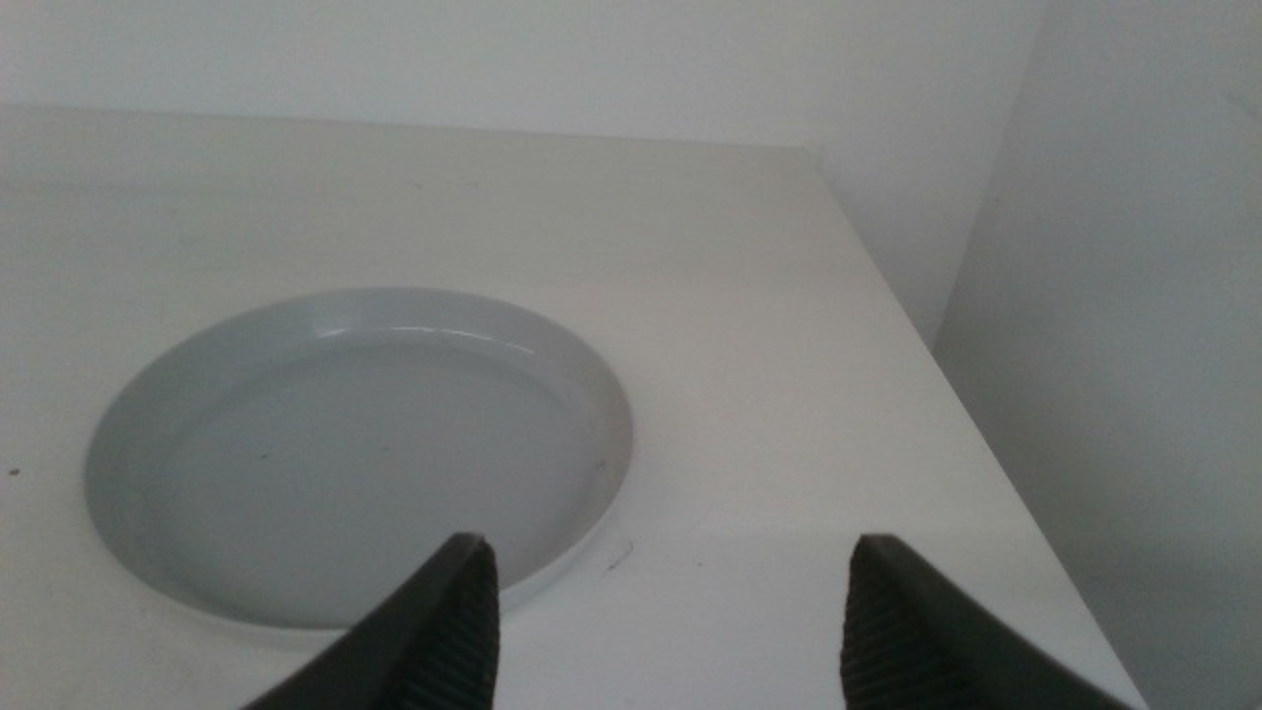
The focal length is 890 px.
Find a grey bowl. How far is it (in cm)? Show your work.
Location: (355, 454)
Opposite edges: (90, 519), (621, 388)
Span in pixels = √((621 − 90)² + (519 − 388)²) = 547 px
Real span ≈ 18.5 cm
Distance from the camera = focal length × real span ÷ span in pixels = 890 × 18.5 ÷ 547 = 30.1 cm
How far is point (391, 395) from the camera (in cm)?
36.4
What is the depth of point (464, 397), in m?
0.367
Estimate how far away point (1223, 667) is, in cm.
43.1
